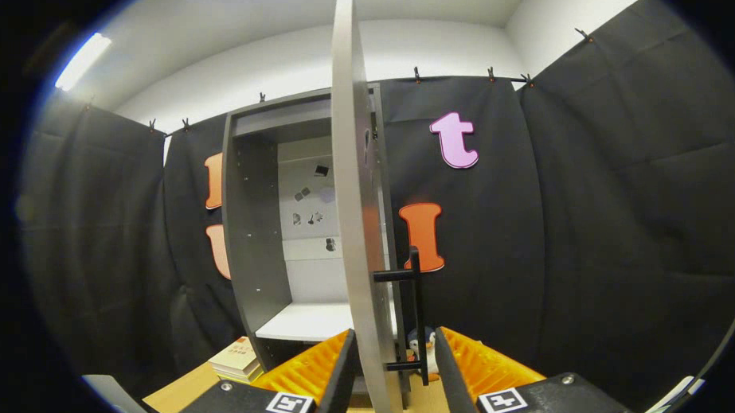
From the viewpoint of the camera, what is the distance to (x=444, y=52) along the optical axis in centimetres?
104.8

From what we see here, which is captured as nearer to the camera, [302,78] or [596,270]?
[596,270]

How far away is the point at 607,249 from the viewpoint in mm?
602

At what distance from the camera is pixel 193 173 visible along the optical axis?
0.99m

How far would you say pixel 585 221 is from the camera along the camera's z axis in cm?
69.0

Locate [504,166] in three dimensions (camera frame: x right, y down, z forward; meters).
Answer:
(0.504, -0.179, 0.868)

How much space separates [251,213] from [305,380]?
605mm

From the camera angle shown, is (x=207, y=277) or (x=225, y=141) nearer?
(x=225, y=141)

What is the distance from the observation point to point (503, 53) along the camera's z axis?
101.2cm

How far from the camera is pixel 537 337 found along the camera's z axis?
769mm

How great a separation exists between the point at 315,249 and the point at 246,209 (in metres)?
0.27

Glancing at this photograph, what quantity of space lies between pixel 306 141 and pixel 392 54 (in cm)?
73.6

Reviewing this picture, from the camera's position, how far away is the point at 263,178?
71.0 cm

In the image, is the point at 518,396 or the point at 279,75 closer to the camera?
the point at 518,396

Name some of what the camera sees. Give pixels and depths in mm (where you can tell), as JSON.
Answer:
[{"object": "pale shelf", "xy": [306, 321], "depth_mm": 581}, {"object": "shoe cabinet door", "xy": [358, 230]}, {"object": "dark bar handle", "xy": [416, 308]}]

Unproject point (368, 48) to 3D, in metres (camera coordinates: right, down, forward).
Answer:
(-0.026, -0.930, 1.098)

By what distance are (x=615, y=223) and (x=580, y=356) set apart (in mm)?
639

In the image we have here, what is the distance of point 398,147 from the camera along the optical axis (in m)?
0.94
